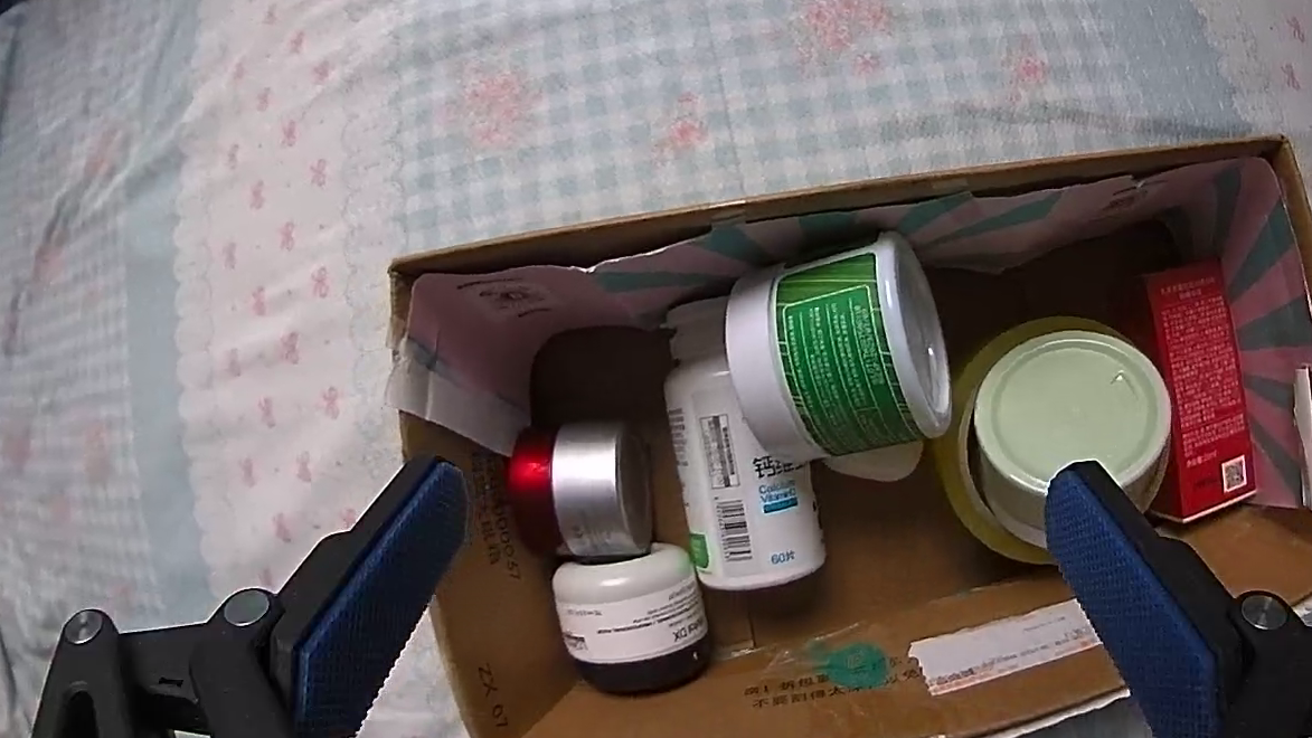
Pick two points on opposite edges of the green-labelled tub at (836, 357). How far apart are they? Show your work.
True size: about 6.2 cm
Edges: (811, 260), (862, 454)
Size in pixels = sqrt((862 - 811)^2 + (454 - 260)^2) = 201 px
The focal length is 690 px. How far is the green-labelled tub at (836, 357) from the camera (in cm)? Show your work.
Distance = focal length * true size / size in pixels = 690 * 6.2 / 201 = 21.3 cm
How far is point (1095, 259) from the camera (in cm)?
27.6
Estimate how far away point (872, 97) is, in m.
0.298
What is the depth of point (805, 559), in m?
0.227
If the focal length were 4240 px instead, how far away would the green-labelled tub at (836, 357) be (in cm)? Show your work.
Distance = focal length * true size / size in pixels = 4240 * 6.2 / 201 = 130.8 cm
